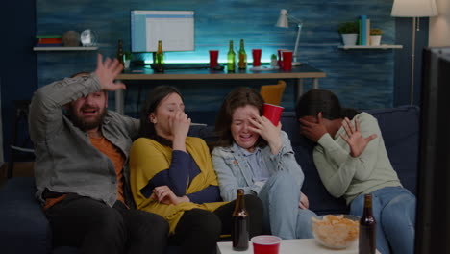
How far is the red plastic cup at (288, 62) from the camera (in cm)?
531.6
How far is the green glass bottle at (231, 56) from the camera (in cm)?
561.3
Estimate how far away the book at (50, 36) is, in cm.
541.4
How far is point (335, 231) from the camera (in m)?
2.037
